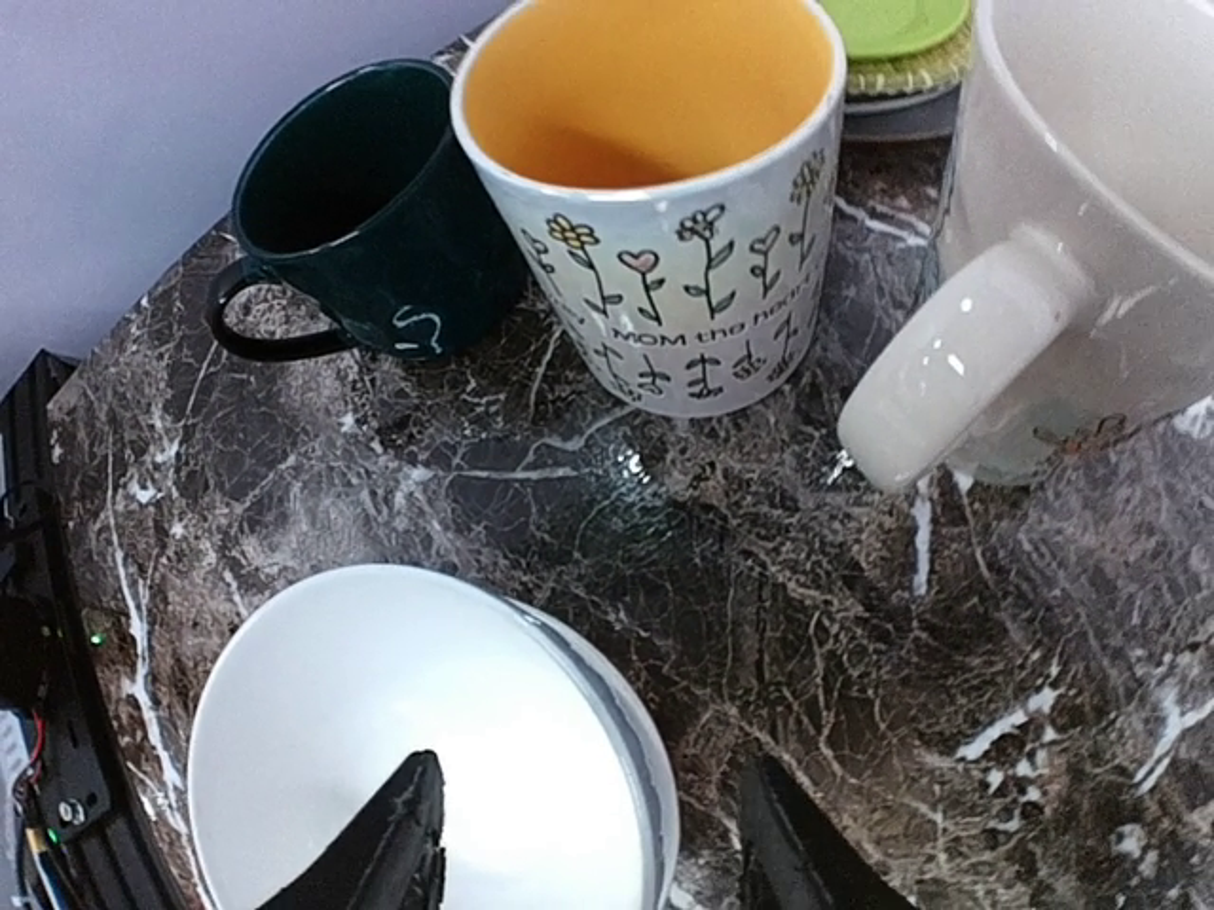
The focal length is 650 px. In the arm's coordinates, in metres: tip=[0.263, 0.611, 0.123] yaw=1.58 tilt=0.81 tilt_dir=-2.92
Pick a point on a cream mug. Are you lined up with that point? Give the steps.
Cream mug: pixel (651, 143)
Where the gripper would land if it went straight down: (664, 731)
Offset right in the image ≈ 0.011 m
Offset up in the image ≈ 0.168 m
Image right, in the arm's axes = (cos(yaw), sin(yaw)) = (cos(1.58), sin(1.58)) = (-0.009, 1.000)
Image up, in the arm's axes = (-sin(yaw), cos(yaw)) = (-1.000, -0.009)
Move = offset right × image right + offset up × image up = 0.011 × (-0.009, 1.000) + 0.168 × (-1.000, -0.009) = (-0.168, 0.009) m
Target = tip + move = (0.263, 0.611) + (-0.168, 0.009) = (0.095, 0.620) m
Distance to move = √((-0.168)² + 0.009²) = 0.168 m
Lined up (within 0.02 m)? 0.168 ≥ 0.02, so no
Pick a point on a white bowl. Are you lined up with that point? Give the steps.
White bowl: pixel (386, 692)
Where the gripper would land if it went straight down: (664, 731)
Offset right in the image ≈ -0.065 m
Offset up in the image ≈ 0.013 m
Image right, in the arm's axes = (cos(yaw), sin(yaw)) = (cos(1.58), sin(1.58)) = (-0.009, 1.000)
Image up, in the arm's axes = (-sin(yaw), cos(yaw)) = (-1.000, -0.009)
Move = offset right × image right + offset up × image up = -0.065 × (-0.009, 1.000) + 0.013 × (-1.000, -0.009) = (-0.012, -0.065) m
Target = tip + move = (0.263, 0.611) + (-0.012, -0.065) = (0.251, 0.546) m
Distance to move = √((-0.012)² + (-0.065)²) = 0.066 m
Lined up (within 0.02 m)? 0.066 ≥ 0.02, so no
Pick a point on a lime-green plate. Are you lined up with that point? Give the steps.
Lime-green plate: pixel (879, 29)
Where the gripper would land if it went straight down: (664, 731)
Offset right in the image ≈ 0.106 m
Offset up in the image ≈ 0.246 m
Image right, in the arm's axes = (cos(yaw), sin(yaw)) = (cos(1.58), sin(1.58)) = (-0.009, 1.000)
Image up, in the arm's axes = (-sin(yaw), cos(yaw)) = (-1.000, -0.009)
Move = offset right × image right + offset up × image up = 0.106 × (-0.009, 1.000) + 0.246 × (-1.000, -0.009) = (-0.247, 0.104) m
Target = tip + move = (0.263, 0.611) + (-0.247, 0.104) = (0.016, 0.715) m
Distance to move = √((-0.247)² + 0.104²) = 0.268 m
Lined up (within 0.02 m)? 0.268 ≥ 0.02, so no
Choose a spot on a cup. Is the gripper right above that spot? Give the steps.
Cup: pixel (355, 156)
Where the gripper would land if it went straight down: (664, 731)
Offset right in the image ≈ -0.099 m
Offset up in the image ≈ 0.198 m
Image right, in the arm's axes = (cos(yaw), sin(yaw)) = (cos(1.58), sin(1.58)) = (-0.009, 1.000)
Image up, in the arm's axes = (-sin(yaw), cos(yaw)) = (-1.000, -0.009)
Move = offset right × image right + offset up × image up = -0.099 × (-0.009, 1.000) + 0.198 × (-1.000, -0.009) = (-0.197, -0.101) m
Target = tip + move = (0.263, 0.611) + (-0.197, -0.101) = (0.066, 0.510) m
Distance to move = √((-0.197)² + (-0.101)²) = 0.221 m
Lined up (within 0.02 m)? 0.221 ≥ 0.02, so no
